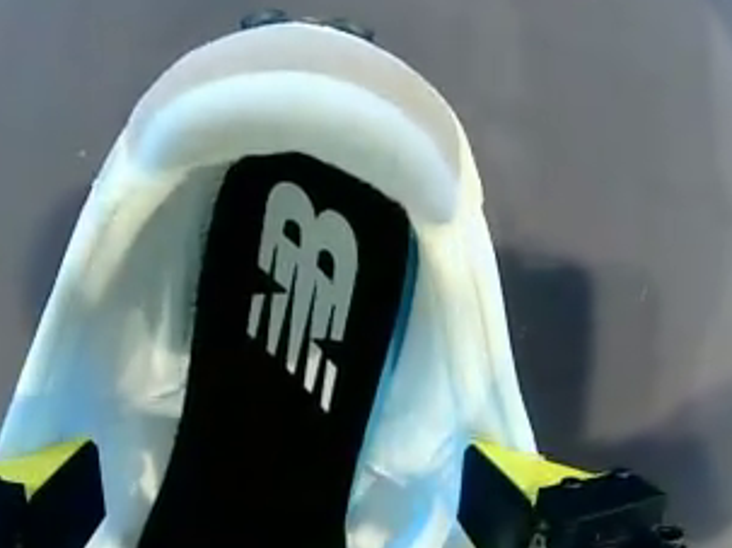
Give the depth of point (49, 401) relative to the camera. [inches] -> About 3.3 in from the camera.
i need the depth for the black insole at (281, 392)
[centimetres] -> I'd say 14.1 cm.
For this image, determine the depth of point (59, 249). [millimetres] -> Roughly 164 mm.
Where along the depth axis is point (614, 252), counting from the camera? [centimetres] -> 20.0 cm.
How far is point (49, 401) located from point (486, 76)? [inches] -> Looks like 7.2 in.
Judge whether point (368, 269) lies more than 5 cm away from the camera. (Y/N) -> Y.
